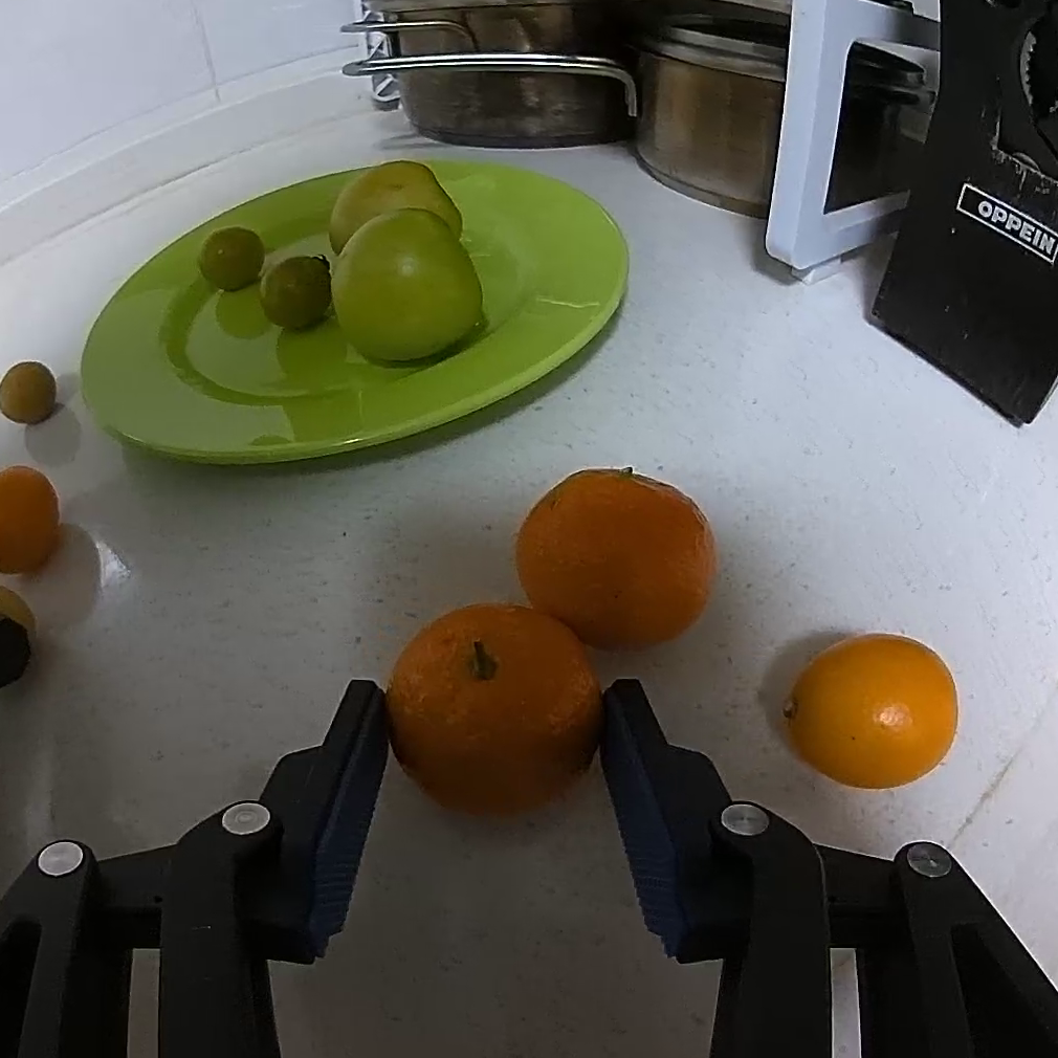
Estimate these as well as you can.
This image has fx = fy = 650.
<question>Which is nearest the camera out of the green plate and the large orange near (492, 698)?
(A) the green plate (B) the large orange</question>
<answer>B</answer>
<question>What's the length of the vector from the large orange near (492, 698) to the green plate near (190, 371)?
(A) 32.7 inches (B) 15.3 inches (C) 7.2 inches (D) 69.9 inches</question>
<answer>C</answer>
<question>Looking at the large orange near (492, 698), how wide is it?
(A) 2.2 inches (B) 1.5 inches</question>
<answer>B</answer>
